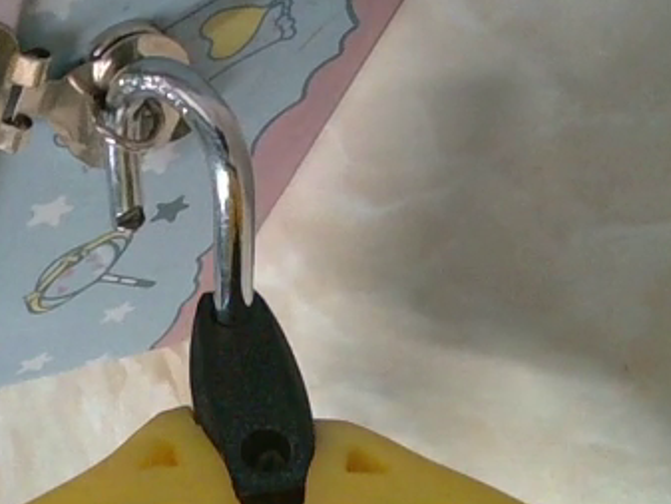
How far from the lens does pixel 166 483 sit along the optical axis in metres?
0.076

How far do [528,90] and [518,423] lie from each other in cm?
4.7

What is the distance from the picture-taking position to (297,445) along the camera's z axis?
0.279ft

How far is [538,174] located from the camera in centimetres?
10.8

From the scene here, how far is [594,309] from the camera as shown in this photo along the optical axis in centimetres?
10.5

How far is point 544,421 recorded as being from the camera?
0.114m

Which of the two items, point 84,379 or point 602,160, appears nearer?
point 602,160

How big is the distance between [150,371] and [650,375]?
12.5 cm

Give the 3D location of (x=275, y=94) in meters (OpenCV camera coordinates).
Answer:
(-0.009, -0.024, 0.120)

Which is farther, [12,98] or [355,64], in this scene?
[355,64]

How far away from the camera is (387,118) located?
0.126 metres

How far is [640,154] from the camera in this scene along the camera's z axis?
9.8cm

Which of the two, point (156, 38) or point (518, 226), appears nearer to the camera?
point (156, 38)

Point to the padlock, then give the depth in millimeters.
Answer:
(247,383), 90 millimeters

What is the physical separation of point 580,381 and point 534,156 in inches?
1.18

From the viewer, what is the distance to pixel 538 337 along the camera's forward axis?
0.368 ft

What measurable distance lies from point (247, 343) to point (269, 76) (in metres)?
0.042

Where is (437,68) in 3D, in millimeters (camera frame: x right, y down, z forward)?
(15, -27, 117)
